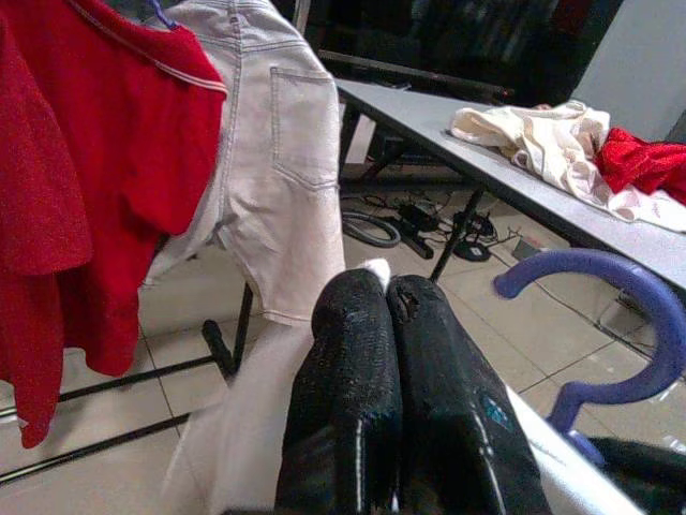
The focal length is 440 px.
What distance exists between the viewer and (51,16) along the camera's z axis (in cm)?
50.2

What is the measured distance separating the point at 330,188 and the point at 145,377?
676mm

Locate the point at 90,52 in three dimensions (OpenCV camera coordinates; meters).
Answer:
(-0.307, -0.248, 0.513)

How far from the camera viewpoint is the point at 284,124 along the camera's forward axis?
607mm

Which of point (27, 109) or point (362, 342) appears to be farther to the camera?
point (27, 109)

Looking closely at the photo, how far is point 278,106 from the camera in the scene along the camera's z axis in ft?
1.979

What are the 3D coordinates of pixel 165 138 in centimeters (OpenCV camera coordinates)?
(-23.3, -15.4, 55.5)

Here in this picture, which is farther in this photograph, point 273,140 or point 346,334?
point 273,140

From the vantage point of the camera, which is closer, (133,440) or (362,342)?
(362,342)

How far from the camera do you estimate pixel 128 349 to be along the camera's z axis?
0.818 m

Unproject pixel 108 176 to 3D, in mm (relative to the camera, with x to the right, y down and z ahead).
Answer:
(-316, -110, 571)

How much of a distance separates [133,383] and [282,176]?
652mm

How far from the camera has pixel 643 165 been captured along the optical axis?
649mm

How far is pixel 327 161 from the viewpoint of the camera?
2.013 feet

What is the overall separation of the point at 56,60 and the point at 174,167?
178mm

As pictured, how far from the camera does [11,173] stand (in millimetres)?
430

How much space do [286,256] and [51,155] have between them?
1.075 ft

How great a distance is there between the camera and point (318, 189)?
0.620m

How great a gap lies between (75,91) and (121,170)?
0.104 m

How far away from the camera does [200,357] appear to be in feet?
3.536

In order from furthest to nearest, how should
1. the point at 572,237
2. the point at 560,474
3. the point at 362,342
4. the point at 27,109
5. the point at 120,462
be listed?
the point at 120,462, the point at 572,237, the point at 27,109, the point at 560,474, the point at 362,342

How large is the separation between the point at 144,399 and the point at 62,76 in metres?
0.684

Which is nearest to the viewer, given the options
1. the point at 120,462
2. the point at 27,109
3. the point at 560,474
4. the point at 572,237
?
the point at 560,474
